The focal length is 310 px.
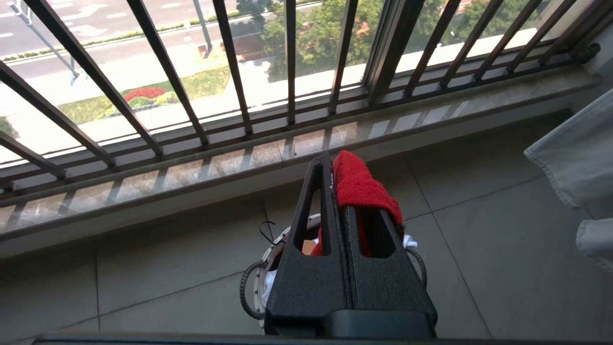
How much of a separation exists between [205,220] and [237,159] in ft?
1.111

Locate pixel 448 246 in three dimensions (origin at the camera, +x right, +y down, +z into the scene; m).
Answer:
(0.536, 0.259, 1.162)

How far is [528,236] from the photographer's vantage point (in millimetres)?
1183

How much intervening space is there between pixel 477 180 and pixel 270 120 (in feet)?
2.937

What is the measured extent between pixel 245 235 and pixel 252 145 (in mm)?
364

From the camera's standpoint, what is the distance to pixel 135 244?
1.127 metres

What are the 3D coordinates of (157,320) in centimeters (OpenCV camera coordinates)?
(-49.4, 47.9, 103.7)

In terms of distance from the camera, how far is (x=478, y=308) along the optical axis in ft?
3.531

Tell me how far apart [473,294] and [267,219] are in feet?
2.585

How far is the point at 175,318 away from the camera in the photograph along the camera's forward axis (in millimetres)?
1042

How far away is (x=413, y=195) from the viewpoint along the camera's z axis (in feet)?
4.073

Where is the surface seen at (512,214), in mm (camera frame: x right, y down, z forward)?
(820, 148, 1217)

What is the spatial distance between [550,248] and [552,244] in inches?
0.92

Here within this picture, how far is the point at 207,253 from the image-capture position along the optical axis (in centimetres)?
112.9

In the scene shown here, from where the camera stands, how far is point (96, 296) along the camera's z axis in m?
1.060

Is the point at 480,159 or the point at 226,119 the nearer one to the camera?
the point at 226,119

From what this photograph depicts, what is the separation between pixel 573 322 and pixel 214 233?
130.6 cm

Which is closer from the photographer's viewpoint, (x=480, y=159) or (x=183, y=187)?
(x=183, y=187)

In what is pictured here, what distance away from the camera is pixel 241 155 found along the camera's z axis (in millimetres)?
979

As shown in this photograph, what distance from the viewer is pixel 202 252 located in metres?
1.128
